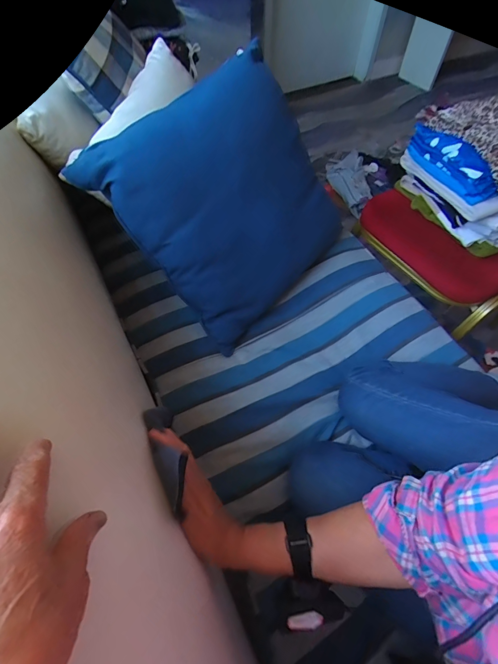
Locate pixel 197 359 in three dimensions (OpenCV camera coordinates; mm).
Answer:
(-112, 61, 715)

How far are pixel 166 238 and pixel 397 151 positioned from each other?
77.53 inches

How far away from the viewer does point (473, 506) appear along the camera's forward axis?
26.5cm

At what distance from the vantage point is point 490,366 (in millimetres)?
1153

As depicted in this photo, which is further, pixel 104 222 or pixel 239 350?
pixel 104 222

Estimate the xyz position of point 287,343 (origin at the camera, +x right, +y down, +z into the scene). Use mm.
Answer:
(89, 26, 758)

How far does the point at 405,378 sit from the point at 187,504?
0.435 meters

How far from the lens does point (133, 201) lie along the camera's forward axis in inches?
22.63

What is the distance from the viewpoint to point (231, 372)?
702 millimetres

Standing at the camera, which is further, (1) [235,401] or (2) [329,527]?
(1) [235,401]

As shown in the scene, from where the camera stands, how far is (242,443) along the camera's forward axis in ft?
2.003

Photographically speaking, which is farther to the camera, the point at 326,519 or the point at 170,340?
the point at 170,340

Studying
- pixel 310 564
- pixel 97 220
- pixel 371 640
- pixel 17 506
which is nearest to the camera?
pixel 17 506

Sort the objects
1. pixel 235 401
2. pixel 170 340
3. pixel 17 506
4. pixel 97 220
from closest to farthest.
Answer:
pixel 17 506 → pixel 235 401 → pixel 170 340 → pixel 97 220

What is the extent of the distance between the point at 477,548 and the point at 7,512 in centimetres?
31.8

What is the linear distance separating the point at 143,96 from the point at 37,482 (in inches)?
31.34

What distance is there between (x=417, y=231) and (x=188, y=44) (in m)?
0.909

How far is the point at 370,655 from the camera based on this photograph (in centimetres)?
45.5

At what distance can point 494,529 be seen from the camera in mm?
240

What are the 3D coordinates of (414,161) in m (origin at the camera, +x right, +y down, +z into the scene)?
(0.441, -0.452, 0.874)

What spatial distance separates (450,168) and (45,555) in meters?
0.972

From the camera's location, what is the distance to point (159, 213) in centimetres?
58.6

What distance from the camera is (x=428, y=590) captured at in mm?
326
